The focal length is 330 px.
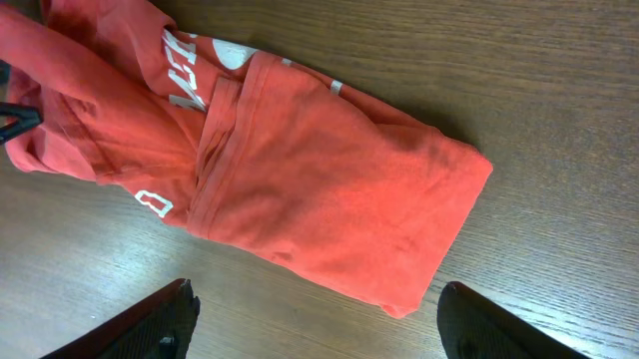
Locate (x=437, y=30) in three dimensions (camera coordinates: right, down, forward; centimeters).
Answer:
(8.5, -10.4, 22.6)

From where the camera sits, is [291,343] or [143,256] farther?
[143,256]

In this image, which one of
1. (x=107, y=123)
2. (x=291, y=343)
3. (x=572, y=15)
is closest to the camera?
(x=572, y=15)

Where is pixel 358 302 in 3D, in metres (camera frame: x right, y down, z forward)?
(0.036, 0.107, 0.278)

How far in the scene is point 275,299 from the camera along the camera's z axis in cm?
30.3

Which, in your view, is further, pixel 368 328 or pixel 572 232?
pixel 368 328

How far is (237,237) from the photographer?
25.1 cm

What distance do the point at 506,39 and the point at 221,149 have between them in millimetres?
220

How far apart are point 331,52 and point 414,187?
12.2 cm

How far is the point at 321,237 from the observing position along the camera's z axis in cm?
23.6

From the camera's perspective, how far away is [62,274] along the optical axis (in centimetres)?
38.7

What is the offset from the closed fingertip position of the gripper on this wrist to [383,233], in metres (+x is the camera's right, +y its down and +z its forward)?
(0.048, 0.004, 0.134)

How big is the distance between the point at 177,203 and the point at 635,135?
0.338 meters

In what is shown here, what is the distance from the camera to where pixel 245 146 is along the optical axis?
0.254 m

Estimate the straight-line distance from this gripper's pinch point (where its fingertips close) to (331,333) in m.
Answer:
0.223

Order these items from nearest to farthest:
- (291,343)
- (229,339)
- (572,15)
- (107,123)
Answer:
(572,15)
(107,123)
(291,343)
(229,339)

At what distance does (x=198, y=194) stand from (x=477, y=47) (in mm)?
232

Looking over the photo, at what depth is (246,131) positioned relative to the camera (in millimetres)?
253

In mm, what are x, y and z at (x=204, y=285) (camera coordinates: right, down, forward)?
(-113, 108, 325)

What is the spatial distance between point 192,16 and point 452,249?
0.955 feet

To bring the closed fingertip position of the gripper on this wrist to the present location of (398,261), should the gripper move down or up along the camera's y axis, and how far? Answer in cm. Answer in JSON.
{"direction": "down", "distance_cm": 2.5}

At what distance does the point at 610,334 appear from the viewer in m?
0.226

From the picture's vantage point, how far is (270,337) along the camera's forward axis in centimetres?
31.2

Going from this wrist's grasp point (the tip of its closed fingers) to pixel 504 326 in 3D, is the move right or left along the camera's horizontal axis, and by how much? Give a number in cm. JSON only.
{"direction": "right", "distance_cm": 3.9}

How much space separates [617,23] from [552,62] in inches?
1.47

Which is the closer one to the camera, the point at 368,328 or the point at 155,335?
the point at 155,335

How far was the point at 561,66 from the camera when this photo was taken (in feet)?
0.685
